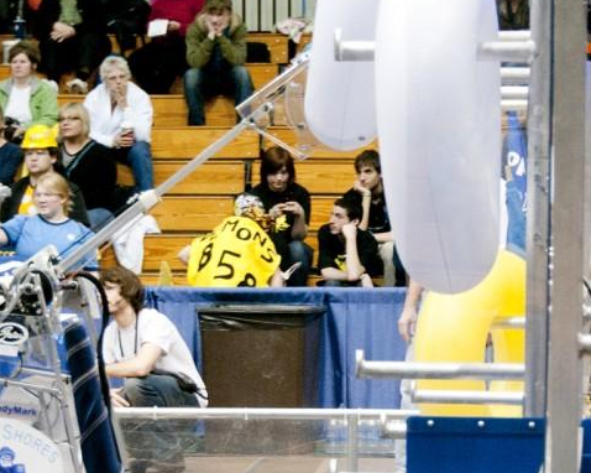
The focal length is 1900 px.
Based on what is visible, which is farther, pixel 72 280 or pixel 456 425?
pixel 72 280

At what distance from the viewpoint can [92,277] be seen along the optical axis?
501 centimetres

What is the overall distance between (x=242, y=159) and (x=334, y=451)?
25.7ft

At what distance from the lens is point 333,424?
24.5 ft

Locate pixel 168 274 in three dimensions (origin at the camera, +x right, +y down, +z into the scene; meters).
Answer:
(-0.78, 0.23, 11.75)

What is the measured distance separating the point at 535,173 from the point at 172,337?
5713 mm

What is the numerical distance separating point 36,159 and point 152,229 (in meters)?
1.43

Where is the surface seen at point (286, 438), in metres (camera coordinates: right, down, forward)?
(-0.04, 0.79, 7.44)

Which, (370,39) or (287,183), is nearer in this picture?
(370,39)

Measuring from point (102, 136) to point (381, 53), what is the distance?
10.7m

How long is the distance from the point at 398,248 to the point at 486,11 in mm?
500

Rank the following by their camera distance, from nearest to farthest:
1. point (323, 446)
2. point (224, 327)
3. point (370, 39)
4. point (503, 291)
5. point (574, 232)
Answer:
point (574, 232) < point (370, 39) < point (503, 291) < point (323, 446) < point (224, 327)

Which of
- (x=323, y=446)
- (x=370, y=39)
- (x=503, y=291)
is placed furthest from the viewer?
(x=323, y=446)

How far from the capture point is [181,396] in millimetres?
9248

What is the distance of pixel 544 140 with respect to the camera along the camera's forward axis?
3.80 m

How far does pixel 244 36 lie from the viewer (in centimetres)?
1523

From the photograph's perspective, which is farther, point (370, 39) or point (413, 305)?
point (413, 305)

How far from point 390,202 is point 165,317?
6.03m

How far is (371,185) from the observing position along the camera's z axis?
39.3 ft

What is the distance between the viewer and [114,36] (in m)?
16.2

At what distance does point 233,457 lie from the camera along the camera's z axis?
298 inches

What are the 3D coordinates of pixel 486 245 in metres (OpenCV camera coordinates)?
(0.38, 0.02, 3.77)

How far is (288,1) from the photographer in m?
17.4
